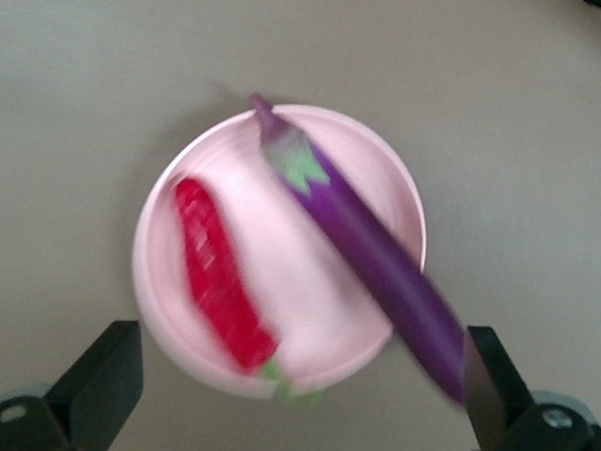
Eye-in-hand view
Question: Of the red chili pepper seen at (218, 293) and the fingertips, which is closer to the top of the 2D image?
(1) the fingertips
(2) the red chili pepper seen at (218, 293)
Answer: (2)

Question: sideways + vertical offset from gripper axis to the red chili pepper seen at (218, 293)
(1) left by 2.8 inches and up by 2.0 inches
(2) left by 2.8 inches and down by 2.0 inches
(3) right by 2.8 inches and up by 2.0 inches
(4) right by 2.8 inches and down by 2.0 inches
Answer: (2)

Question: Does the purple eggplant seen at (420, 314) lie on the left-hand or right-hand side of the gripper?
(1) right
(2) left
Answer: (1)

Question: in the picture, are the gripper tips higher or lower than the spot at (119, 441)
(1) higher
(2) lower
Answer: (1)

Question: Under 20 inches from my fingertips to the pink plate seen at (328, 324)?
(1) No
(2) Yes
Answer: (2)

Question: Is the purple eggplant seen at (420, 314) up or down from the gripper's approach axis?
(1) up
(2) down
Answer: (2)

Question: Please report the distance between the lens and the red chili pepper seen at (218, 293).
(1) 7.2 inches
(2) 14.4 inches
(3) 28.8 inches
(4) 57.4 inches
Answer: (2)

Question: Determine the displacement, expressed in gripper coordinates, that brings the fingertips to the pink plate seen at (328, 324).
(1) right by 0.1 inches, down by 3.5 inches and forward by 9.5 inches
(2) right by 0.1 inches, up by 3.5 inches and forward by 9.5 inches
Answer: (1)

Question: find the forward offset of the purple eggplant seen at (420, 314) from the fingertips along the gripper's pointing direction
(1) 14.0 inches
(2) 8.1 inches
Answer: (2)

